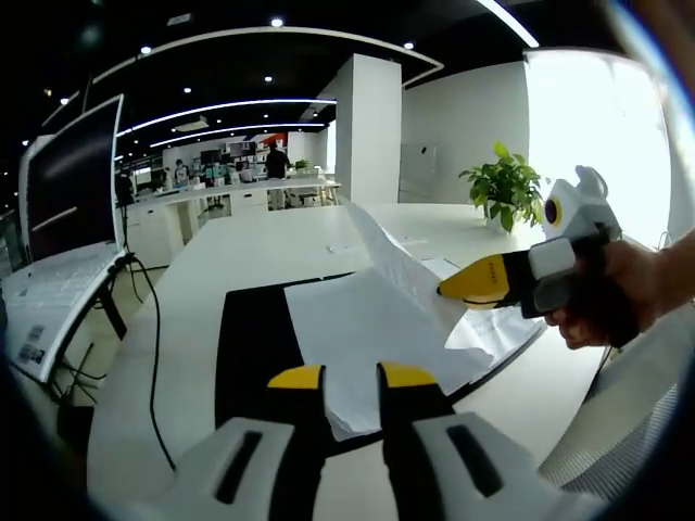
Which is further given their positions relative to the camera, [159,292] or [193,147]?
[193,147]

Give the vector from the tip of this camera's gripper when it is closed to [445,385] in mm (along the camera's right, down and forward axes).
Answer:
(100, 78, 90)

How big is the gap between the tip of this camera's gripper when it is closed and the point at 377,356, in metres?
0.155

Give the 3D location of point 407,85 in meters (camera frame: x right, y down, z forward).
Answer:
(1.062, -3.236, 3.219)

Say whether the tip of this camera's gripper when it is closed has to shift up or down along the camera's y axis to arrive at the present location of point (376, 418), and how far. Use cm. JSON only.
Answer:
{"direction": "down", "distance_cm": 9.2}

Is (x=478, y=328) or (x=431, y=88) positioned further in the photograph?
(x=431, y=88)

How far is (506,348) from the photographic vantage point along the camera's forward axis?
23.8 centimetres

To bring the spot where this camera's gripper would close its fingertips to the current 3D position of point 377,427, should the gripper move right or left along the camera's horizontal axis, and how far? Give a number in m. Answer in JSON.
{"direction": "right", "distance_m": 0.022}

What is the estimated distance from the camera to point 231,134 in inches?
205.65

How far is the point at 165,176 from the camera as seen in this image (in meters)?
3.987

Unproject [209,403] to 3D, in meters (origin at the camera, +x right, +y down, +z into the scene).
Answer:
(-0.153, 0.155, 0.176)

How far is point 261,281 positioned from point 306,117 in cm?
695.8

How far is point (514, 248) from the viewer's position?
2.117 feet

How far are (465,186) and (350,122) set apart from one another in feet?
5.611

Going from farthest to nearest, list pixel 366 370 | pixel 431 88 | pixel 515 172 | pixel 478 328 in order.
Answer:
1. pixel 431 88
2. pixel 515 172
3. pixel 478 328
4. pixel 366 370

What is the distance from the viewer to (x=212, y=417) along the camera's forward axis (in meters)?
0.161

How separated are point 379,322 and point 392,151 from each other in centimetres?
304.6

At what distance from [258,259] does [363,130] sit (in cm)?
268.4

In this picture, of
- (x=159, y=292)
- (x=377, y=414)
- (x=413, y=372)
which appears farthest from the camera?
(x=159, y=292)

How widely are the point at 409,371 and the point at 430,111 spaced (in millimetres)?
3949

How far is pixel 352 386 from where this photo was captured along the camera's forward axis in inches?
8.53

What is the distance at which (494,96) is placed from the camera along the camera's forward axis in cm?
185.2

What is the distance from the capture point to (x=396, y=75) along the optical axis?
7.808ft

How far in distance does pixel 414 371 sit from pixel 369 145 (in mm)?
3045

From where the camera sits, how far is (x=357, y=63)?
7.084ft

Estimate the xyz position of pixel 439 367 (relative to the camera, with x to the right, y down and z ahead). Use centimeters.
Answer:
(10.3, 12.4, 23.1)

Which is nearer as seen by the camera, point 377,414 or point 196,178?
point 377,414
